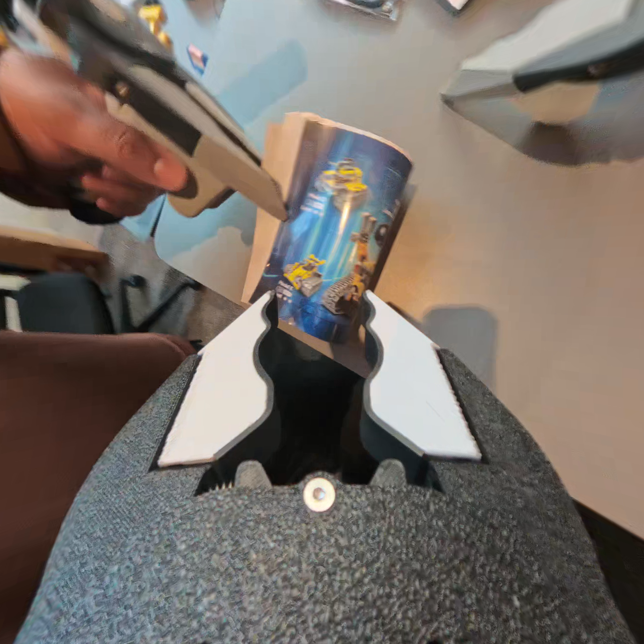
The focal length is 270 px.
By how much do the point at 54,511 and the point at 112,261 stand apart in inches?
64.92

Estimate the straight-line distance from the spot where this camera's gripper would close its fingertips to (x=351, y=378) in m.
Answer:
0.303

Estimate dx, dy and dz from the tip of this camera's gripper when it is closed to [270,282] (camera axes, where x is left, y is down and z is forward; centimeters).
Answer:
(3.6, -1.3, 3.7)

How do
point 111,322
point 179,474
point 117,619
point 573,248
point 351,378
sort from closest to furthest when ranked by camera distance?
point 117,619 < point 179,474 < point 573,248 < point 351,378 < point 111,322

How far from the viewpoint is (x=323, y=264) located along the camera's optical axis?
17.7 cm

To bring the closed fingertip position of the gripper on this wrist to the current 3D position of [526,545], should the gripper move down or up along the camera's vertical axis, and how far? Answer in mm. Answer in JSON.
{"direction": "down", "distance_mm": 54}

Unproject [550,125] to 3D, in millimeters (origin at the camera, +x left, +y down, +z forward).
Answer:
(-144, -123, 170)

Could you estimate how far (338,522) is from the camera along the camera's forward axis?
48 millimetres

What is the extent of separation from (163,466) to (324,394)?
0.353 meters

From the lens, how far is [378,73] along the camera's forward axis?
0.205 meters

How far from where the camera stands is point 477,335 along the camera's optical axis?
0.620 ft

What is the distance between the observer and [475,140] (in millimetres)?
185

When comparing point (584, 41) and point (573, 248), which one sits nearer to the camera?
point (584, 41)

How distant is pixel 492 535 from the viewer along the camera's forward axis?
46mm

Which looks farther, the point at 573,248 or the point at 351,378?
the point at 351,378

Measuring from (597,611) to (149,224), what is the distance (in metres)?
0.500

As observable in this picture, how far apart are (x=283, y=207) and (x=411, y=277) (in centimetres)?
10.4

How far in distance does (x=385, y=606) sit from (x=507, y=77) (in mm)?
212

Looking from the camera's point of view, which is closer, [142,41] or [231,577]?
[231,577]

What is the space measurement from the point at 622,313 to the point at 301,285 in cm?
19.5

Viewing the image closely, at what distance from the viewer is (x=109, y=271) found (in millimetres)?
1453

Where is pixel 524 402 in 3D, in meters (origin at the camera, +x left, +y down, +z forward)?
(-0.135, 0.054, 0.180)

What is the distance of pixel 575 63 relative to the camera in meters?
0.112

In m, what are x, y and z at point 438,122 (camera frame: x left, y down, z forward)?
(-0.083, -0.142, 0.192)

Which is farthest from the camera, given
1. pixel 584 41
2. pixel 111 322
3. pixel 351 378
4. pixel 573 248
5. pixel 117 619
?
pixel 111 322

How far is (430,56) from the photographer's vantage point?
0.630 feet

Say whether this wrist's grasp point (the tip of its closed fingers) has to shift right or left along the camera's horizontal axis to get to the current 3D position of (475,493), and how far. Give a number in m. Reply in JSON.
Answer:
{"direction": "right", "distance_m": 0.032}
